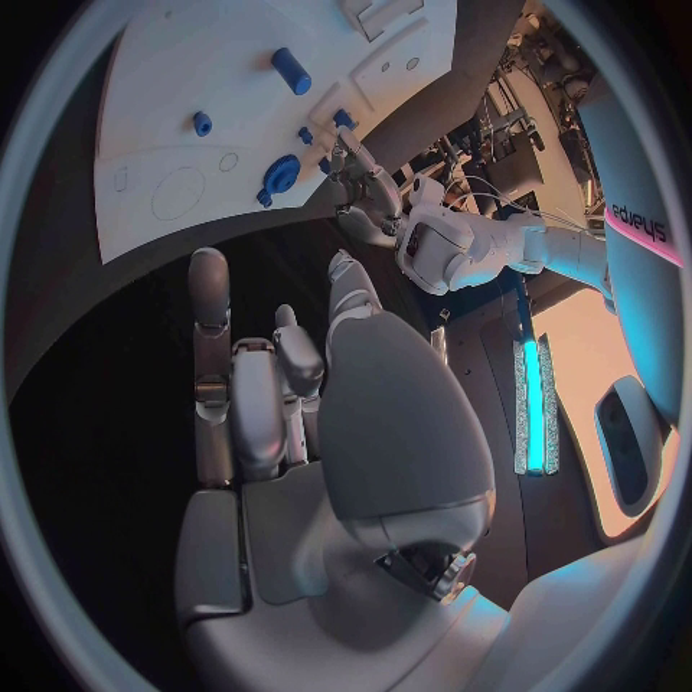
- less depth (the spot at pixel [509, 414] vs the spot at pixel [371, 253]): The spot at pixel [509, 414].
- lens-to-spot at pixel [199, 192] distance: 16.6 centimetres.
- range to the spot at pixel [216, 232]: 27.2 centimetres.
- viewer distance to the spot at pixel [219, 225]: 26.3 centimetres.
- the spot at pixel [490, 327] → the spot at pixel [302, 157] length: 239.9 centimetres.
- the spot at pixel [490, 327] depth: 184.5 centimetres.
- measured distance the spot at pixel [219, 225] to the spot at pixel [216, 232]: 1.5 centimetres.
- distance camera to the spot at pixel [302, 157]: 25.1 centimetres.
